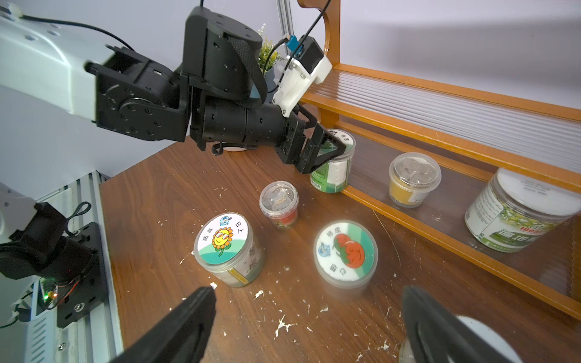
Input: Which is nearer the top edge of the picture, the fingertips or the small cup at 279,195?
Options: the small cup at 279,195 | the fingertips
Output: the small cup at 279,195
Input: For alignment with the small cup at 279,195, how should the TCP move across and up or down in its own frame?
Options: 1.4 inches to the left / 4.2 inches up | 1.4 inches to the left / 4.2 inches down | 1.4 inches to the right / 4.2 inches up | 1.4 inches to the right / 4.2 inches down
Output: 1.4 inches to the left / 4.2 inches down
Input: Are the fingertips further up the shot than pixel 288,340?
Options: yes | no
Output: yes
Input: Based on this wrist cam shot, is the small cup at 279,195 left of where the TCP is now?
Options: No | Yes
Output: Yes
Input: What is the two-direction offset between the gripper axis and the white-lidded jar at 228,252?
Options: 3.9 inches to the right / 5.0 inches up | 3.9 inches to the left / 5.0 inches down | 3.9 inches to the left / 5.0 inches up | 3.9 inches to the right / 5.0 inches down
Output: 3.9 inches to the left / 5.0 inches down
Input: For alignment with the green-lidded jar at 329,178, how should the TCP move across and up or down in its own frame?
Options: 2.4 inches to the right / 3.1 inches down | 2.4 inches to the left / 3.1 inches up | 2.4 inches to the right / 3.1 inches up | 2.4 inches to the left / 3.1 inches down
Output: 2.4 inches to the right / 3.1 inches down
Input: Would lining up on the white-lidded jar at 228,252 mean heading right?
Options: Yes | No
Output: No
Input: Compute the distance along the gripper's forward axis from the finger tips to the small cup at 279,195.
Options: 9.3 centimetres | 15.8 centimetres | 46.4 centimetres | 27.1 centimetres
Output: 27.1 centimetres
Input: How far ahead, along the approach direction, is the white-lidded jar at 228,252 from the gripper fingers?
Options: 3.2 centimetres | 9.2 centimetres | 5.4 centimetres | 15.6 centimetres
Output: 15.6 centimetres
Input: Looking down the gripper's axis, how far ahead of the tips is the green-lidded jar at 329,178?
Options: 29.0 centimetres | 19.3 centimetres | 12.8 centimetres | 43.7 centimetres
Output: 29.0 centimetres
